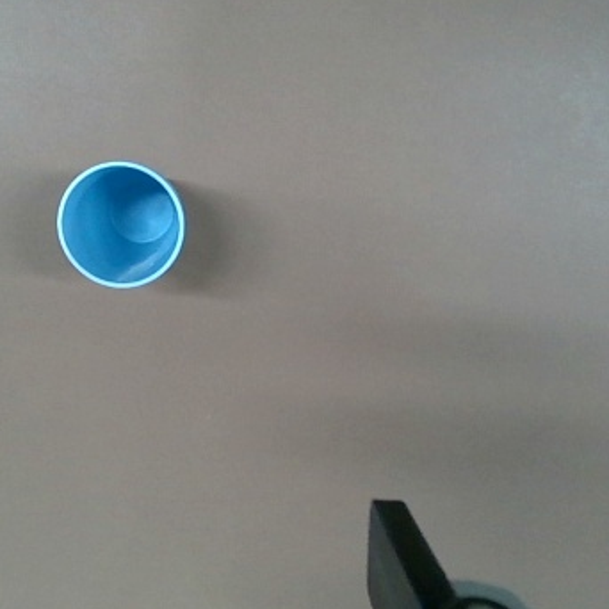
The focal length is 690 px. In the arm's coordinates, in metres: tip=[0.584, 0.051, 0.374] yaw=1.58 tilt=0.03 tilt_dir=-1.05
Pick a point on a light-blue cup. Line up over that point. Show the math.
Light-blue cup: pixel (120, 223)
Going straight down, the gripper lands at: (212, 277)
Gap right in the picture ~ -0.070 m
Gap up in the picture ~ 0.043 m
Picture right, in the arm's axes = (cos(yaw), sin(yaw)) = (cos(1.58), sin(1.58)) = (-0.009, 1.000)
Picture up, in the arm's axes = (-sin(yaw), cos(yaw)) = (-1.000, -0.009)
Move = gap right * picture right + gap up * picture up = -0.070 * (-0.009, 1.000) + 0.043 * (-1.000, -0.009) = (-0.042, -0.070) m
New position = tip + move = (0.584, 0.051) + (-0.042, -0.070) = (0.542, -0.019) m
Length of the move = sqrt((-0.042)**2 + (-0.070)**2) = 0.082 m
Lined up before the move (within 0.02 m)? 0.082 >= 0.02, so no
